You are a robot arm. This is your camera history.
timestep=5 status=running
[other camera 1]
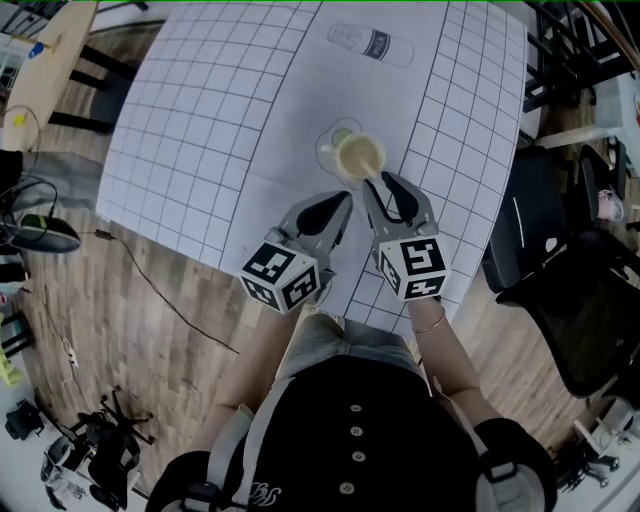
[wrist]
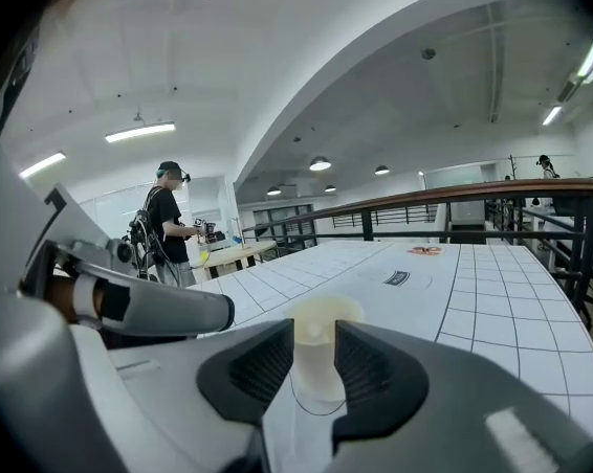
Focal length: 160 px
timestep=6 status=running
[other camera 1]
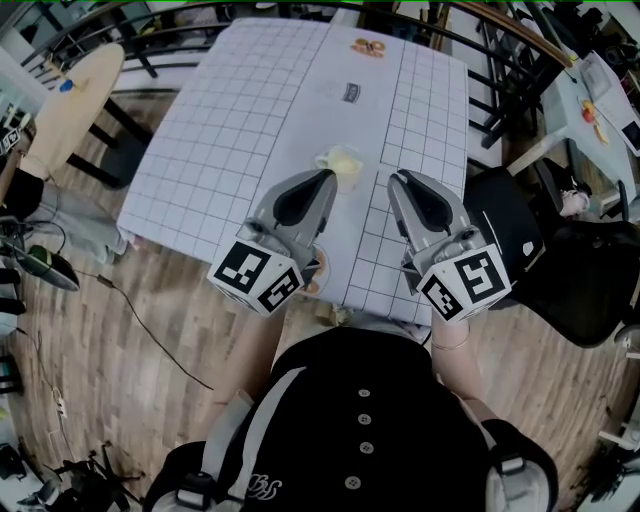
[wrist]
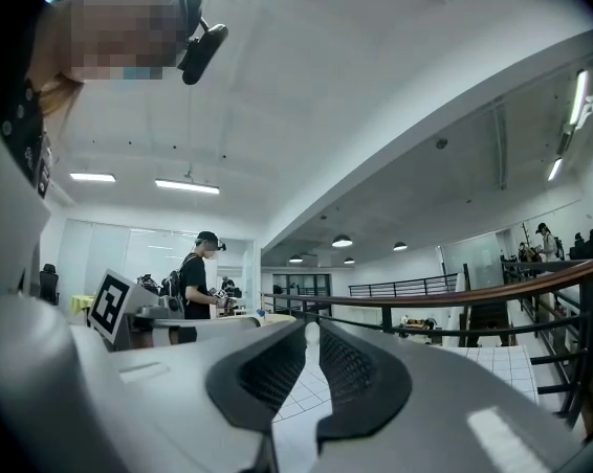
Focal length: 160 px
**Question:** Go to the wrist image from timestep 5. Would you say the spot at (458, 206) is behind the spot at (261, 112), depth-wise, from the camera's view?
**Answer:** Yes.

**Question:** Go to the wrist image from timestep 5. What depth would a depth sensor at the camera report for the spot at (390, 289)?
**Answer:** 0.30 m from the camera.

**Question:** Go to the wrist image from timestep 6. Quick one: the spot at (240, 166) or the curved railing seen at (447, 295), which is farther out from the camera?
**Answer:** The spot at (240, 166) lies farther out.

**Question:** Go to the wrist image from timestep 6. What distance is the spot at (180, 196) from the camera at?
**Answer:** The depth is 3.34 m.

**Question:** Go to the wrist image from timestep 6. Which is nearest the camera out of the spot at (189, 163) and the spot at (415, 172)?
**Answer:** I'd say the spot at (415, 172).

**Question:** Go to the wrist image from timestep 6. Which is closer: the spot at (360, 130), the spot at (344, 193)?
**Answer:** Should be the spot at (360, 130).

